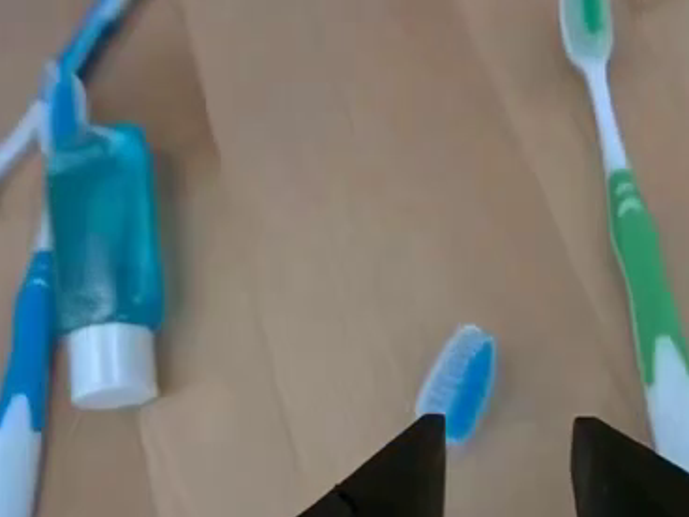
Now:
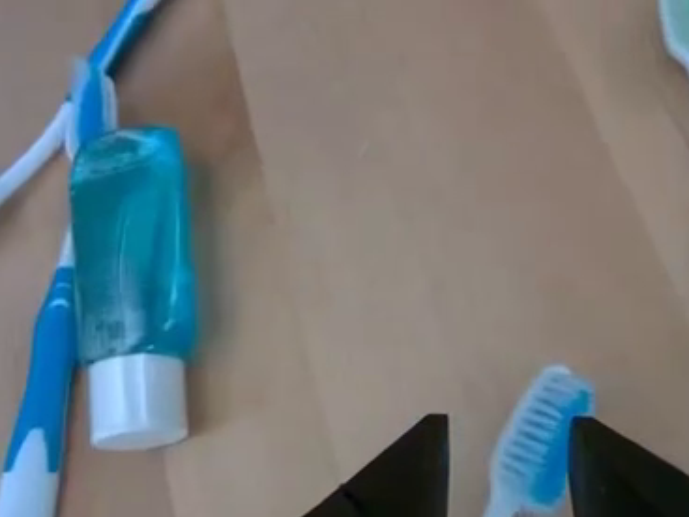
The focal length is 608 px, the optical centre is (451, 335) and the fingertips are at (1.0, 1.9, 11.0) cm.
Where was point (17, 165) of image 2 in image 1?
out of view
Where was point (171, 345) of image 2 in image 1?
[141, 316]
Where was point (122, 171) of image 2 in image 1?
[94, 164]
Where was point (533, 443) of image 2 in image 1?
[446, 388]
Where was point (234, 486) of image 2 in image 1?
[201, 439]
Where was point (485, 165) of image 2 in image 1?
[414, 159]
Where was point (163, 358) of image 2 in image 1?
[134, 327]
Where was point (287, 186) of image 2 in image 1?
[245, 180]
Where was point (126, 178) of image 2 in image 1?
[97, 171]
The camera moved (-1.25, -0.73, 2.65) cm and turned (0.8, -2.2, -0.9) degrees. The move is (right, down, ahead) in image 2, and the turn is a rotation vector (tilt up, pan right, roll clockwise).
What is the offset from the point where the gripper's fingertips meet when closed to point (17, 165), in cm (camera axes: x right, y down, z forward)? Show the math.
Same point in image 1: out of view, so can't triangulate
Depth ~ 19.9 cm
Right of the camera ~ -14.4 cm
Down from the camera ~ -5.6 cm
Offset = (right, down, depth) - fingertips = (-14.4, -5.6, 19.9) - (1.0, 1.9, 11.0) = (-15.4, -7.5, 8.9) cm
Between the fingers? no
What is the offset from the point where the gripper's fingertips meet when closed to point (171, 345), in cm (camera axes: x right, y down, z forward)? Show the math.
Same point in image 1: (141, 316)
Lens distortion: small
With the camera's turn undone = (141, 316) rotated by (-0.8, 2.2, 0.9) degrees = (170, 320)
Parallax in y = 320 - 345 = -25 px
Pixels from centre = 320 - 335 = -15 px
Depth = (focal length * move down - pixels from centre * move ahead) / parallax = (608 * (-0.73) - (-15) * 2.65) / (-25) = (-443.84 - (-39.75)) / (-25) = -404.09 / (-25) = 16.2 cm
Right of the camera = (x - centre x) * depth / focal length = (171 - 451) * 16.2 / 608 = -7.5 cm
Down from the camera = (y - centre y) * depth / focal length = (345 - 335) * 16.2 / 608 = 0.3 cm
Offset = (right, down, depth) - fingertips = (-7.5, 0.3, 16.2) - (1.0, 1.9, 11.0) = (-8.5, -1.6, 5.2) cm
Between the fingers? no
